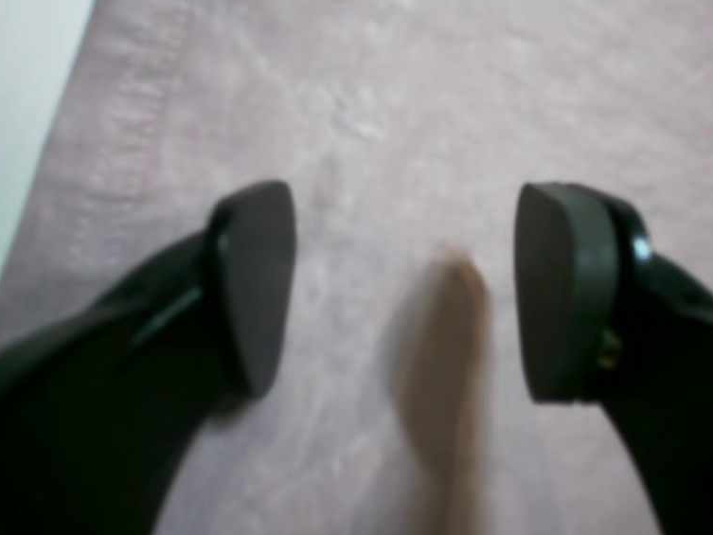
Along the camera's viewing axis, the spot at pixel [103, 493] is 72 millimeters out.
The spot at pixel [578, 419] sits 142 millimeters from the camera.
The depth of the spot at pixel [434, 287] is 135 millimeters.
